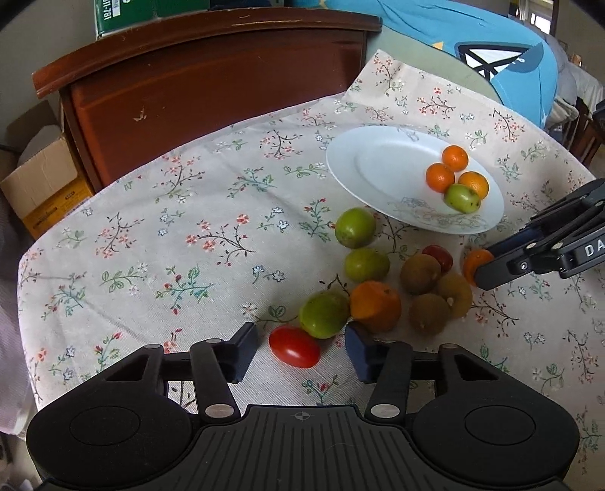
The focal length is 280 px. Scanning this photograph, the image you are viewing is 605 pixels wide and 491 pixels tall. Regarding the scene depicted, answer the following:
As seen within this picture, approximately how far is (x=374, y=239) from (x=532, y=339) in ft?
0.52

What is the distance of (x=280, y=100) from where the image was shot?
13.72 inches

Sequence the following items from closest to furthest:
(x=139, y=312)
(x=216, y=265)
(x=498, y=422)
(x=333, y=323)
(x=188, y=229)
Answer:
(x=498, y=422) → (x=333, y=323) → (x=139, y=312) → (x=216, y=265) → (x=188, y=229)

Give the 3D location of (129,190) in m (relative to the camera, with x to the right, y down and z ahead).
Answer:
(-0.184, -0.076, 0.253)

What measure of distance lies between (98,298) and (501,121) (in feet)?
1.70

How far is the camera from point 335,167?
26.6cm

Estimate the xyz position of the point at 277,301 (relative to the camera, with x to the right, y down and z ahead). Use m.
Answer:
(-0.017, 0.027, 0.185)

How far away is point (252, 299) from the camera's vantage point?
0.18 m

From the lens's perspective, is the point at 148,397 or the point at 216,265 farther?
the point at 216,265

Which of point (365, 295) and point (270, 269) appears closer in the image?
point (365, 295)

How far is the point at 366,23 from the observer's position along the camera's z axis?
0.32 meters

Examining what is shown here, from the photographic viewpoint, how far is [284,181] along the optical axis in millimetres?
270

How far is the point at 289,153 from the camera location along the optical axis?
0.995 ft

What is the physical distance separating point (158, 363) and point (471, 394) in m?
0.10

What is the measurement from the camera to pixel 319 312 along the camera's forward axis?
0.501ft

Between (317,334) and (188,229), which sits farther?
(188,229)

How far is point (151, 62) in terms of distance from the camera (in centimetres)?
19.7

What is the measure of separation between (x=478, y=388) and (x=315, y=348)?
98 millimetres

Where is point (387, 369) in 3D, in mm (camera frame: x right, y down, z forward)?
(27, 35, 84)

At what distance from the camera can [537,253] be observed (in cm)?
13.4

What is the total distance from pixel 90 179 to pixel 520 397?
368 millimetres

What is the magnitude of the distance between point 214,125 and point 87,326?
0.27m

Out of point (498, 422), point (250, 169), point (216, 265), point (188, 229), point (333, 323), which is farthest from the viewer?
point (250, 169)
